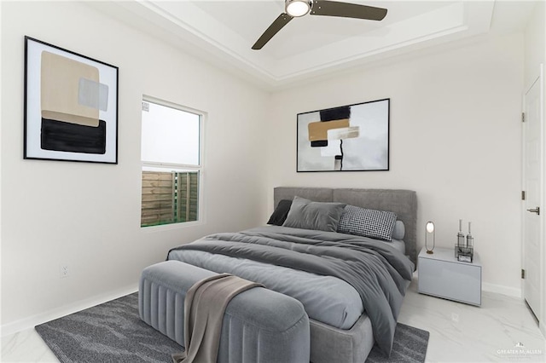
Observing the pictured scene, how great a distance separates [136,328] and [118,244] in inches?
38.1

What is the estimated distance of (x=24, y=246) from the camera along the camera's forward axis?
221 centimetres

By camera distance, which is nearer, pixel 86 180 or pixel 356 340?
pixel 356 340

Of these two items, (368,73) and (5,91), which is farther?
(368,73)

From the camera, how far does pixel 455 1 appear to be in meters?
2.83

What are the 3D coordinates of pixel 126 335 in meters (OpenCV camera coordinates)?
(-1.05, 1.11, 2.06)

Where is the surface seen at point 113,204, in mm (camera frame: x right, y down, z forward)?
(-1543, 226, 2762)

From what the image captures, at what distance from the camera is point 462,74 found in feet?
10.4

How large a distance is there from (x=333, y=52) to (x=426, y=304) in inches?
121

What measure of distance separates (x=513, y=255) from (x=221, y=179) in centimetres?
338

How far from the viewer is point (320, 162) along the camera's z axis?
416cm

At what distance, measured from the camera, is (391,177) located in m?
3.61

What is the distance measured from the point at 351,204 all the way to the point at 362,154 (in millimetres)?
678

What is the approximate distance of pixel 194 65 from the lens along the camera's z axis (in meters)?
3.52

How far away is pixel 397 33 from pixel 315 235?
2465 millimetres

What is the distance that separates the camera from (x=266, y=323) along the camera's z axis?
1.41 metres

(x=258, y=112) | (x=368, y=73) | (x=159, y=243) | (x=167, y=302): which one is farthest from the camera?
(x=258, y=112)

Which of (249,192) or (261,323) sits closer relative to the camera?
(261,323)

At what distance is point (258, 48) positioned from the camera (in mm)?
2785

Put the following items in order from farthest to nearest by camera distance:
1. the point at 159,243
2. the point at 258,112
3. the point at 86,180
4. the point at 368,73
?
the point at 258,112, the point at 368,73, the point at 159,243, the point at 86,180

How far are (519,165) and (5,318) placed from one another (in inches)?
183

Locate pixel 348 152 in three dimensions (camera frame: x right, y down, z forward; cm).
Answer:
(103, -40, 390)

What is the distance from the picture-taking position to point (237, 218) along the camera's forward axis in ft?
13.7
